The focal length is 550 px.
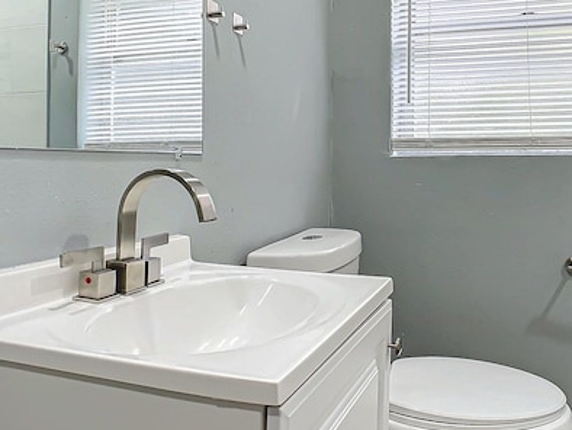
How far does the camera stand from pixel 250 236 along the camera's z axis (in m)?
1.49

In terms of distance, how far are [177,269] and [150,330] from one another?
0.21 metres

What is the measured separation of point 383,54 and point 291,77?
43cm

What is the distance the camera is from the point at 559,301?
1732mm

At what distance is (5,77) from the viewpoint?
795 mm

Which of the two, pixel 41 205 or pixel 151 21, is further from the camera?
pixel 151 21

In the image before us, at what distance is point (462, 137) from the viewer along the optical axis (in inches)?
72.4

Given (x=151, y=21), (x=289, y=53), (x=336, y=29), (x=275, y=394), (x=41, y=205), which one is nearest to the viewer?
(x=275, y=394)

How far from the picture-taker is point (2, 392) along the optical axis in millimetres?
708

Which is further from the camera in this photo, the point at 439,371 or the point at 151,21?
the point at 439,371

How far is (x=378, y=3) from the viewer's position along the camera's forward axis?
1.90 m

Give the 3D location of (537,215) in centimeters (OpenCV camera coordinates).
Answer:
(82, 0, 174)

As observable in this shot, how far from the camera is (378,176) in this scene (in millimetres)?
1942

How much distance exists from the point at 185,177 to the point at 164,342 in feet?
0.87

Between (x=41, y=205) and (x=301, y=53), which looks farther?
(x=301, y=53)

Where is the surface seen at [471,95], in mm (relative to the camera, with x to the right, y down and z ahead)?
(634, -409, 1817)

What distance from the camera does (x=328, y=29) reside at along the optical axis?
1969 mm

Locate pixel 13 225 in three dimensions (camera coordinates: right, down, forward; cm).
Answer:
(-38, 1, 84)

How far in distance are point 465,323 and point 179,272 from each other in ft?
3.73

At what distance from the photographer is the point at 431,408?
4.36ft

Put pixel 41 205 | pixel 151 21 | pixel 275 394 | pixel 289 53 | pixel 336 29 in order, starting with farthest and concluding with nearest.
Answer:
pixel 336 29 → pixel 289 53 → pixel 151 21 → pixel 41 205 → pixel 275 394

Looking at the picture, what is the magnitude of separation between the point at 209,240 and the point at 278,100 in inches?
20.1

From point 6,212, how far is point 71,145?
152mm
